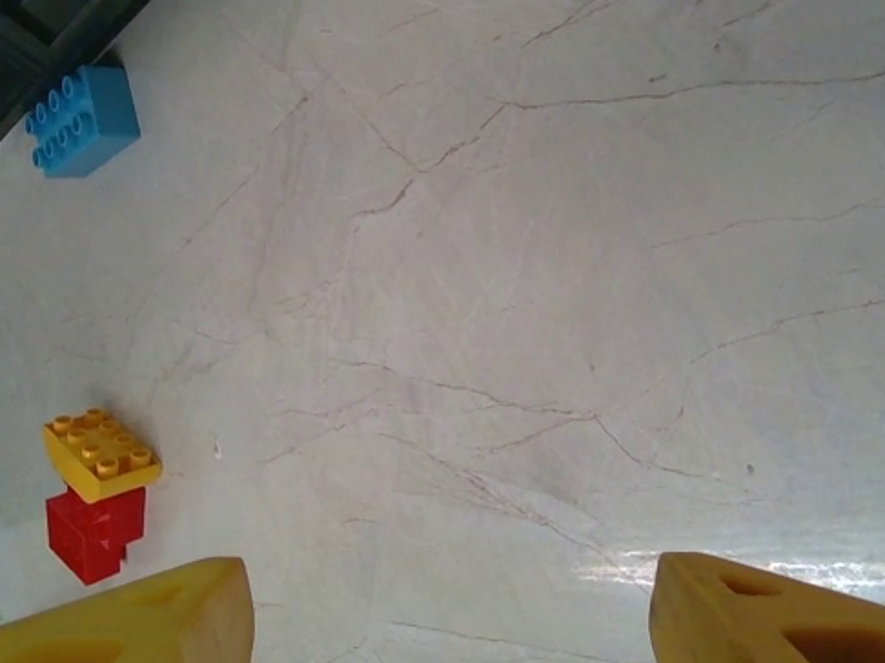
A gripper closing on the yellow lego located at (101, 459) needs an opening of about 1.7 inches.
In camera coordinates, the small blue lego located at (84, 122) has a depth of 11.9 inches.
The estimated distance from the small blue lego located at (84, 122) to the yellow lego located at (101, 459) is 6.2 inches.
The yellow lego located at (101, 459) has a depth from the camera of 13.6 inches.
